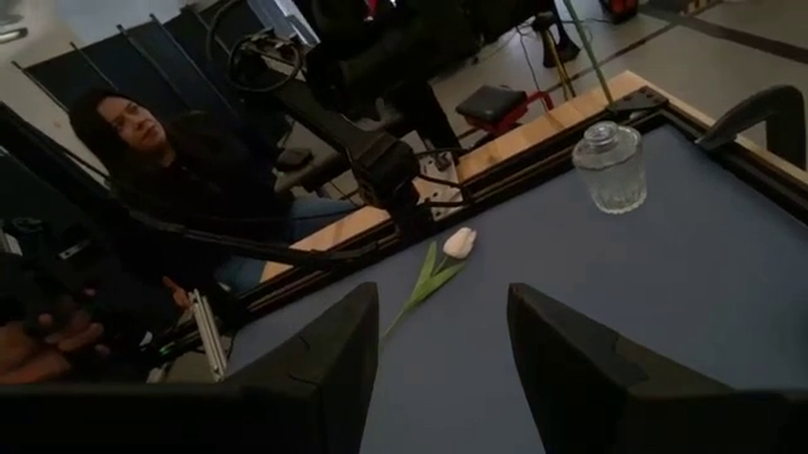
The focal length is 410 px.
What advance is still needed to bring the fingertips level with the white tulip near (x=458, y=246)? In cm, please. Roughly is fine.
I'd say 39 centimetres.

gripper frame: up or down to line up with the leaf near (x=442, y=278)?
In the gripper's own frame, pointing straight at the leaf near (x=442, y=278) requires the gripper to move down.

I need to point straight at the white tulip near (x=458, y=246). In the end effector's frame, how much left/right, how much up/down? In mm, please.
Shift 55 millimetres to the right and 150 millimetres down.

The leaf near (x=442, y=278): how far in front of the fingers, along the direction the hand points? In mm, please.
373 millimetres from the fingertips.

